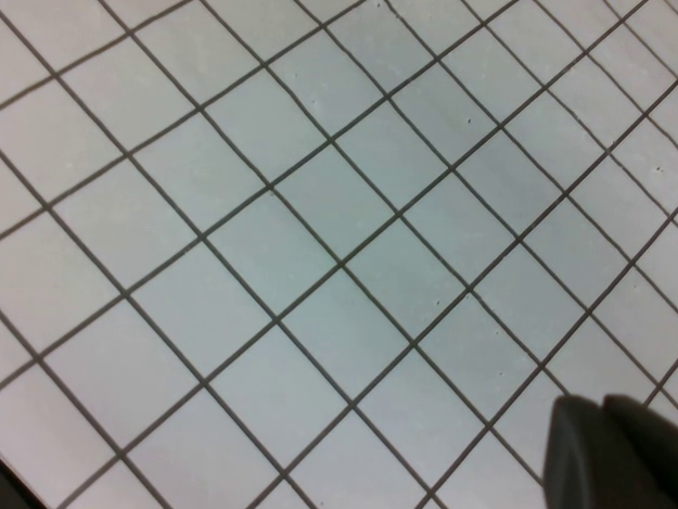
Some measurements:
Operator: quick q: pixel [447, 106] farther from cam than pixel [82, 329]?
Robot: yes
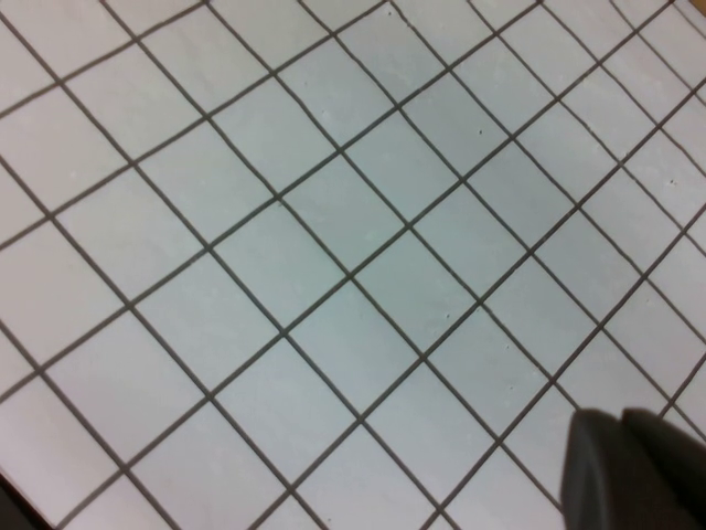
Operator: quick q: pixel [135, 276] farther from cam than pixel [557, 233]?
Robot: no
